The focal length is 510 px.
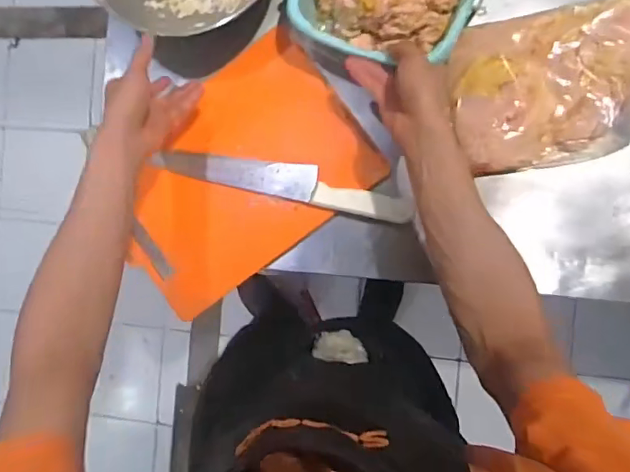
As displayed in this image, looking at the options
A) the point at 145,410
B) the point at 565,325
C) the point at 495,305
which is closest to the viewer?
the point at 495,305

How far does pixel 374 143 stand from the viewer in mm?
673

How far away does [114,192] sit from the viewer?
52.6 centimetres

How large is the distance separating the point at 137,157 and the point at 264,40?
25.2 cm

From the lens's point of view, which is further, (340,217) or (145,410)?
(145,410)

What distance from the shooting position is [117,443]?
1.61 metres

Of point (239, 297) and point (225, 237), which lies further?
point (239, 297)

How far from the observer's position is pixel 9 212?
1742mm

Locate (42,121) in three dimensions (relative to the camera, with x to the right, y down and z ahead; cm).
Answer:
(-91.1, -38.2, 171.7)

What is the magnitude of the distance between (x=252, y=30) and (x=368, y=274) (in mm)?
362

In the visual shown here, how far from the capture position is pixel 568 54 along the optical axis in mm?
613

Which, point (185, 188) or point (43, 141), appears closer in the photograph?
point (185, 188)

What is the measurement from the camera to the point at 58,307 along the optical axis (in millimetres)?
470

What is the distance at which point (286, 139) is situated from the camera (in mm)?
677

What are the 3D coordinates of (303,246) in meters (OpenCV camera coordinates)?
(-0.016, 0.014, 0.696)

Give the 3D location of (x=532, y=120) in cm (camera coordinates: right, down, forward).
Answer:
(26.2, -13.9, 61.9)

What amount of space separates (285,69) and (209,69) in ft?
0.35

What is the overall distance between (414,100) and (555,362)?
0.922 ft

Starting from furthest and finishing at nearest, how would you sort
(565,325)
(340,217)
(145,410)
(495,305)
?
(145,410) → (565,325) → (340,217) → (495,305)

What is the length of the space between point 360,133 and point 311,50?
123 mm

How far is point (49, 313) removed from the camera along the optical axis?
18.24 inches

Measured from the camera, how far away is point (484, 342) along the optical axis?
48.0cm

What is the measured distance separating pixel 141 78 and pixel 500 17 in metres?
0.44
